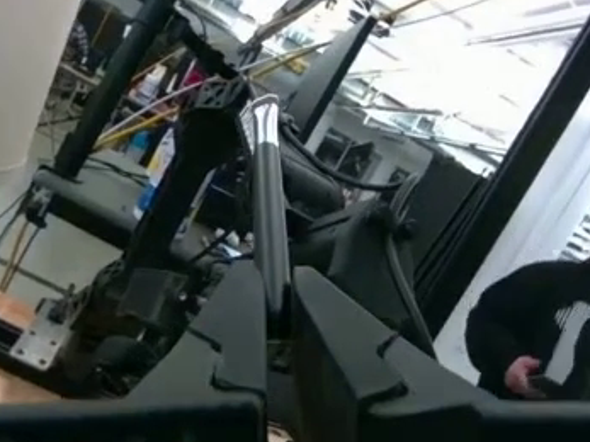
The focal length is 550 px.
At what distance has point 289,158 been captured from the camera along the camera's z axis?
420mm

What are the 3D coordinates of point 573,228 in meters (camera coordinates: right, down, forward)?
(1.892, 0.045, 4.012)

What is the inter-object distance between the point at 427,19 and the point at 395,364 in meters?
4.69

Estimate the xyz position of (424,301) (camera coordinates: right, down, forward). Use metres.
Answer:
(0.156, 0.098, 0.707)

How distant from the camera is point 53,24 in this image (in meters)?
0.37

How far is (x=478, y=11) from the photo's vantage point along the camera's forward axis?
419.1 centimetres

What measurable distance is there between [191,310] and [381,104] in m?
4.62

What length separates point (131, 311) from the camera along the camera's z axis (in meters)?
0.33

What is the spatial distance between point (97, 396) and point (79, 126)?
1.730 feet

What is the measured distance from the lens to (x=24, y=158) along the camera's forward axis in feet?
1.38

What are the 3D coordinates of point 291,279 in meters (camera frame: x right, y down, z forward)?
(-0.001, 0.010, 0.100)

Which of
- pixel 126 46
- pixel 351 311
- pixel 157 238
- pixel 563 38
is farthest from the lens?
pixel 563 38

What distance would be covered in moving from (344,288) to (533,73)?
15.030 feet

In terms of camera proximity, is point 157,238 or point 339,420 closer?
point 339,420

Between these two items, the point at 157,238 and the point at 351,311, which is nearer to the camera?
the point at 351,311

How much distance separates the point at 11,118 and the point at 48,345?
0.42 meters

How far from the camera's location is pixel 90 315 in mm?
643

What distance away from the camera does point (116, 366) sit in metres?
0.38

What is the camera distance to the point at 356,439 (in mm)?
66

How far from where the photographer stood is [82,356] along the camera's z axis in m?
0.67

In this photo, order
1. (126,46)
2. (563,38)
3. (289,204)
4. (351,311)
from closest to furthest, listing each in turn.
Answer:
(351,311), (289,204), (126,46), (563,38)

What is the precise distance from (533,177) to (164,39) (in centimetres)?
69.6

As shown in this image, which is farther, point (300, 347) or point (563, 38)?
point (563, 38)
